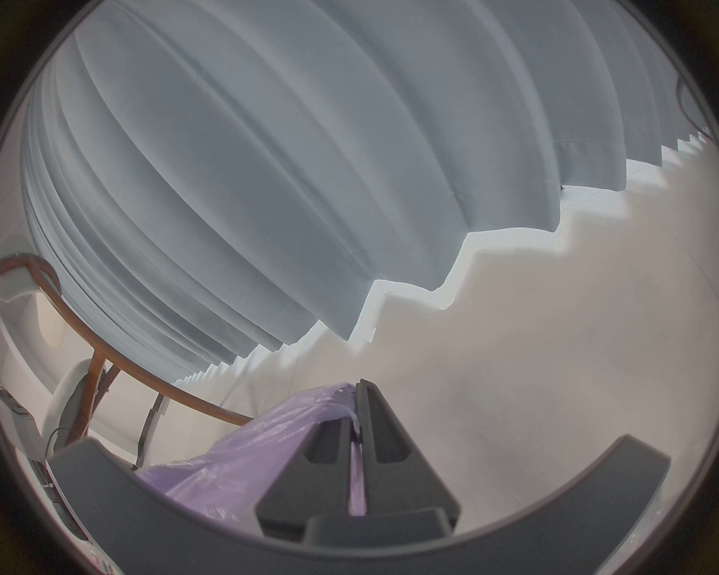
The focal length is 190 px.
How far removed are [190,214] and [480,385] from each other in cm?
53.4

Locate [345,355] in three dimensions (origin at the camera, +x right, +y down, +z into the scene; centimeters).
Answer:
(-2.5, 13.2, 36.8)

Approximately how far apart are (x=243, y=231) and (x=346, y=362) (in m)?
0.28

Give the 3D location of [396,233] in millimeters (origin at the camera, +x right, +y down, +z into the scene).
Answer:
(49, -71, 246)

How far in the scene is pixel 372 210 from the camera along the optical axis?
0.24m

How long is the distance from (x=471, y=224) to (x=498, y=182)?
103mm

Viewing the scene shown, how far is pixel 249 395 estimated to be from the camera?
482 mm

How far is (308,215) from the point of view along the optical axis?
12.43 inches

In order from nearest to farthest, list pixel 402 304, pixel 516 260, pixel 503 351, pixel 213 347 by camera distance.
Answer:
pixel 503 351
pixel 516 260
pixel 402 304
pixel 213 347

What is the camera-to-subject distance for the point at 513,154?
169 mm

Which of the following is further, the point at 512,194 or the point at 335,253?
the point at 335,253

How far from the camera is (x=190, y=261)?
0.993 feet

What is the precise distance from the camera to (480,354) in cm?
21.8

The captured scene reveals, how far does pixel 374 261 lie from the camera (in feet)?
1.18

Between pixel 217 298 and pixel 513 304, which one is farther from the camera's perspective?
pixel 217 298

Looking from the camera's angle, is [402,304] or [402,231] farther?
[402,304]

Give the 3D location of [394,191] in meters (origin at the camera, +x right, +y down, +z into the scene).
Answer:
(0.042, -0.114, 0.211)

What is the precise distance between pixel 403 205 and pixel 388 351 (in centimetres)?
22.6

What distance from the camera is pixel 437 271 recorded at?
0.944 ft

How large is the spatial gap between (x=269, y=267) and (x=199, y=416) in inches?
36.49

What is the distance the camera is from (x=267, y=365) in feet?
1.73

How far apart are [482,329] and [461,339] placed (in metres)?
0.03

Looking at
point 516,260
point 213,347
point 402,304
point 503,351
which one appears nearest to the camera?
point 503,351
